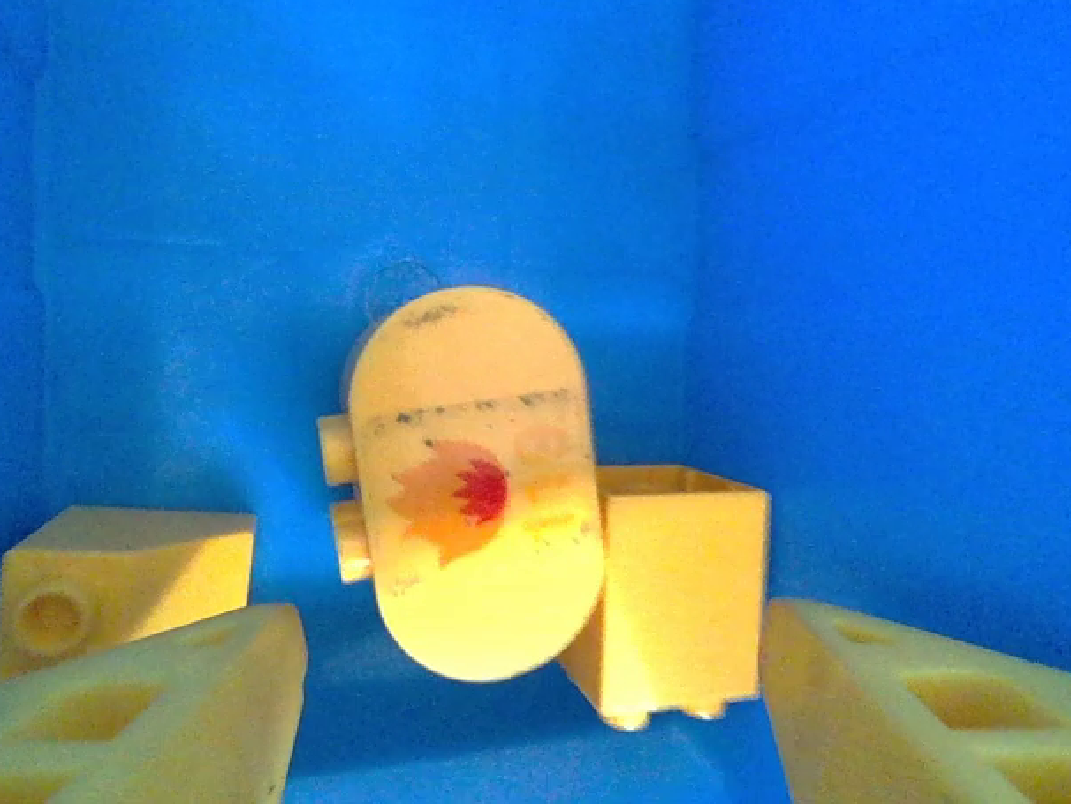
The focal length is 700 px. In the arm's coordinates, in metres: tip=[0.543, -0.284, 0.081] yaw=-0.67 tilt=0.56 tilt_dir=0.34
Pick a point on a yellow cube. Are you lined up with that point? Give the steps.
Yellow cube: at (672, 584)
Going straight down, the gripper lands at: (496, 606)
Gap right in the image ≈ 0.033 m
Gap up in the image ≈ 0.000 m
Image right, in the arm's axes = (cos(yaw), sin(yaw)) = (cos(-0.67), sin(-0.67)) = (0.784, -0.621)
Image up, in the arm's axes = (-sin(yaw), cos(yaw)) = (0.621, 0.784)
Move = gap right * image right + gap up * image up = 0.033 * (0.784, -0.621) + 0.000 * (0.621, 0.784) = (0.026, -0.020) m
Goal = tip + move = (0.543, -0.284) + (0.026, -0.020) = (0.569, -0.304) m
Distance to move = sqrt(0.026^2 + (-0.020)^2) = 0.033 m
Lined up (within 0.02 m)? 0.033 >= 0.02, so no
